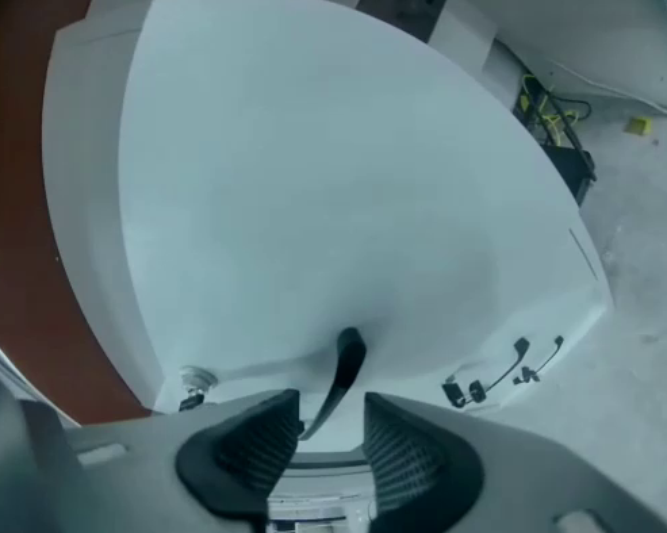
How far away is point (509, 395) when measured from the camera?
0.965 feet

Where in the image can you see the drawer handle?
(344, 357)

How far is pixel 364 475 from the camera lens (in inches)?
12.24

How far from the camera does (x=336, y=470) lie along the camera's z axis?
31.0 cm

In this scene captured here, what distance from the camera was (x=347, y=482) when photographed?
0.948 feet

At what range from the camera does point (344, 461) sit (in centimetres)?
33.3
